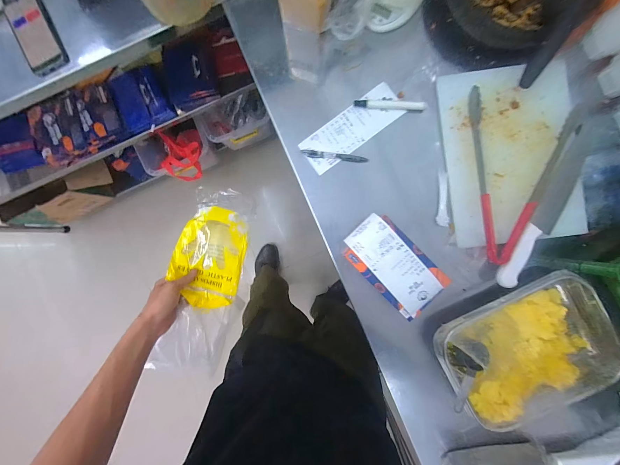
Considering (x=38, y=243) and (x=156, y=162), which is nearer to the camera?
(x=156, y=162)

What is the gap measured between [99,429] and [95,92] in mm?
1033

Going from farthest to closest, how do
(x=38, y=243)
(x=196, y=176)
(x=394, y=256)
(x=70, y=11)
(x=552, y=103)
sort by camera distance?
(x=38, y=243)
(x=196, y=176)
(x=70, y=11)
(x=552, y=103)
(x=394, y=256)

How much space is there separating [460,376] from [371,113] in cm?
53.9

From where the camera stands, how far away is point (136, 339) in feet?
1.36

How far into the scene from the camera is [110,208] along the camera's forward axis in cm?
162.0

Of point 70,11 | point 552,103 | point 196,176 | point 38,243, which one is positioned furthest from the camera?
point 38,243

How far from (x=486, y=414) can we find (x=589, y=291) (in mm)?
293

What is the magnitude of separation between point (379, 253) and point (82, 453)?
0.49 meters

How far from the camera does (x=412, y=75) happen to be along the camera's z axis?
575 millimetres

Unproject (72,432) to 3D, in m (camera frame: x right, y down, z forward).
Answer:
(-0.289, 0.243, 0.321)

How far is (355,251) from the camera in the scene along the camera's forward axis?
487 millimetres

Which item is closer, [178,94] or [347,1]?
[347,1]

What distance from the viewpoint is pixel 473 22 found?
0.52 metres

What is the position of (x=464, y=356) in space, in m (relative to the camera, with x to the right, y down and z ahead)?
(0.289, 0.231, 0.492)

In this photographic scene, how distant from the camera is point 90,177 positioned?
1138 millimetres

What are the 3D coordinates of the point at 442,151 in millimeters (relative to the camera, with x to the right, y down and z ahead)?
(273, -166, 542)

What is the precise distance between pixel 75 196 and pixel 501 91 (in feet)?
5.14

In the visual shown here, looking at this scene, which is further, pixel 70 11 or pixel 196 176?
pixel 196 176

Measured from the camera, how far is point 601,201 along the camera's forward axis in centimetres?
57.8

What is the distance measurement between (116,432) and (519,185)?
2.591 feet

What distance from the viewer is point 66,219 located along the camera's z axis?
1273 mm

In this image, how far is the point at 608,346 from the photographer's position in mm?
483
